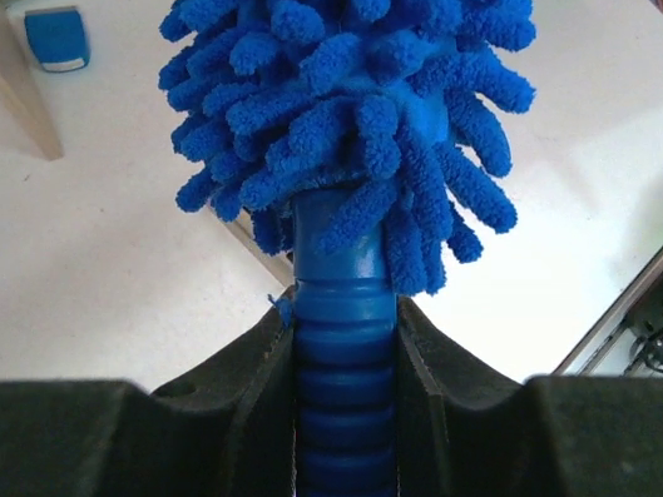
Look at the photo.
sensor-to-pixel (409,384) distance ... 9.3 cm
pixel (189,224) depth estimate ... 39.9 cm
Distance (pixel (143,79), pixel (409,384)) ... 41.6 cm
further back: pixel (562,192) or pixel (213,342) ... Pixel (562,192)
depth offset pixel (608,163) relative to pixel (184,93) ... 37.2 cm
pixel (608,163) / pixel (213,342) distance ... 41.7 cm
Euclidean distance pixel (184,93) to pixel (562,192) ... 43.8 cm
